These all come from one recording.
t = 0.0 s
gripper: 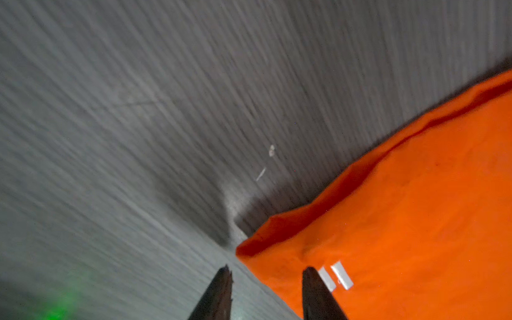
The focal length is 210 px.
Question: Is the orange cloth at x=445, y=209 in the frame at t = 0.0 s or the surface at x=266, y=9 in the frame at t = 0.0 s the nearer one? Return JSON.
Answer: {"estimate": "surface at x=266, y=9 in the frame at t = 0.0 s"}

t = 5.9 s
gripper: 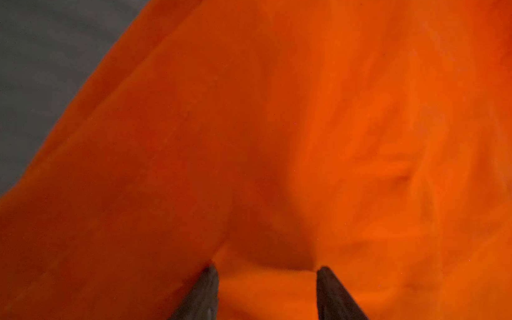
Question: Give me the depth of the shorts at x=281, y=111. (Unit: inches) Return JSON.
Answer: {"estimate_in": 3.5}

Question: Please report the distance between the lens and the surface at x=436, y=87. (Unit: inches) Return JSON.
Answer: {"estimate_in": 4.2}

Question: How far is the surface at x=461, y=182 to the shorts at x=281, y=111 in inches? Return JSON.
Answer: {"estimate_in": 4.5}

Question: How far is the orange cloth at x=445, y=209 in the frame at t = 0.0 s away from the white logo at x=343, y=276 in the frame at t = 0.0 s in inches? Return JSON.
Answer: {"estimate_in": 2.4}

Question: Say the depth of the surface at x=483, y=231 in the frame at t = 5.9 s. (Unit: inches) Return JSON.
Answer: {"estimate_in": 4.6}

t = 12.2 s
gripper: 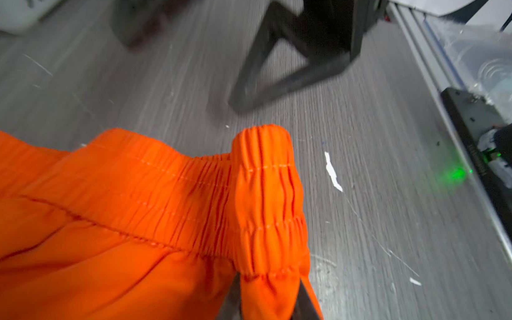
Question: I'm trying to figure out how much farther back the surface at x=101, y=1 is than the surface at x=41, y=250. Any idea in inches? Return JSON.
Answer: {"estimate_in": 4.2}

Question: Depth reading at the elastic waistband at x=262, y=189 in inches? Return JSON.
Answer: {"estimate_in": 3.2}

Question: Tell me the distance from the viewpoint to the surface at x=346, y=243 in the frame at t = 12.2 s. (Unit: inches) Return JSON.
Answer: {"estimate_in": 5.6}

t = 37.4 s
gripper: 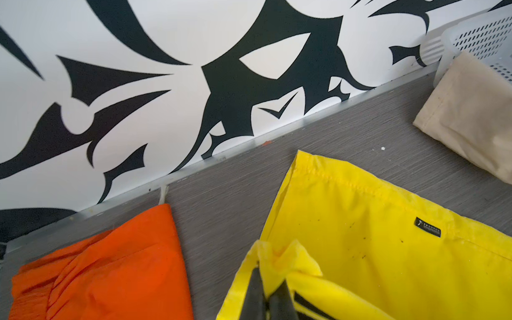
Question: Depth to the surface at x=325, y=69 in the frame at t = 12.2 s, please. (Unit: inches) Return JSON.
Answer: {"estimate_in": 5.0}

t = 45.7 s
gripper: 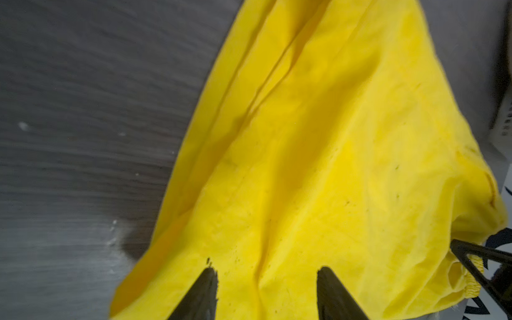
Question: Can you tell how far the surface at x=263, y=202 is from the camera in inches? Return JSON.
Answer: {"estimate_in": 5.8}

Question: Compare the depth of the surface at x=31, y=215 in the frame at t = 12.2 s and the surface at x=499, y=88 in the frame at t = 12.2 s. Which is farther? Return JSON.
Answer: {"estimate": "surface at x=499, y=88 in the frame at t = 12.2 s"}

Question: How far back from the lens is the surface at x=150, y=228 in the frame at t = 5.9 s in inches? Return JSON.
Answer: {"estimate_in": 3.3}

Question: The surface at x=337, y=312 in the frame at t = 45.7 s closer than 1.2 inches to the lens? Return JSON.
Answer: {"estimate": false}

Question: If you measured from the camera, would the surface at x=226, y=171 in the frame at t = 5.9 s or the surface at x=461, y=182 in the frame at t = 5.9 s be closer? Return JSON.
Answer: {"estimate": "surface at x=226, y=171 in the frame at t = 5.9 s"}

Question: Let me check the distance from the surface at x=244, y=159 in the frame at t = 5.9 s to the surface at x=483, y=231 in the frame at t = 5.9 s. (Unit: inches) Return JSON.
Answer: {"estimate_in": 5.7}

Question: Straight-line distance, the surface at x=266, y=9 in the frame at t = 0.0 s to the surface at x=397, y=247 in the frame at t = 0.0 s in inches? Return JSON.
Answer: {"estimate_in": 4.8}

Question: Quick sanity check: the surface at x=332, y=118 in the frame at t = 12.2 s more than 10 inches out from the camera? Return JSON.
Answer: {"estimate": false}

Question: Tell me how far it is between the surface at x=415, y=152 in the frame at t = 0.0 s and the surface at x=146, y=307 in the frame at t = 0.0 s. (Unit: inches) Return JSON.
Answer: {"estimate_in": 6.0}

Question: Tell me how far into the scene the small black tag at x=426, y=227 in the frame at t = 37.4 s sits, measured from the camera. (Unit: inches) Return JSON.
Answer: {"estimate_in": 12.8}

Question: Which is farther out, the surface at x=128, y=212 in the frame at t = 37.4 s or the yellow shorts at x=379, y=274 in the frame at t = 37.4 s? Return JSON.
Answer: {"estimate": "surface at x=128, y=212 in the frame at t = 37.4 s"}

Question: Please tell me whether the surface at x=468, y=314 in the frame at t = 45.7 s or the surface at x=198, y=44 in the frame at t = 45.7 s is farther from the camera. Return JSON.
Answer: {"estimate": "surface at x=468, y=314 in the frame at t = 45.7 s"}

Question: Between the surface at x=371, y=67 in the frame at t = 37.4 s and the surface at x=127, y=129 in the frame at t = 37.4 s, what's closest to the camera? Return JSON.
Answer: {"estimate": "surface at x=127, y=129 in the frame at t = 37.4 s"}

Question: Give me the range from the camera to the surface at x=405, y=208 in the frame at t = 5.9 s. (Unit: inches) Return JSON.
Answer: {"estimate_in": 4.2}

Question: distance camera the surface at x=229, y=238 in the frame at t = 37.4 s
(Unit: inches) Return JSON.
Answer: {"estimate_in": 14.2}

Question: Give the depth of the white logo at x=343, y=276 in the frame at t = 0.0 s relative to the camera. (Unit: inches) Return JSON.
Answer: {"estimate_in": 4.5}

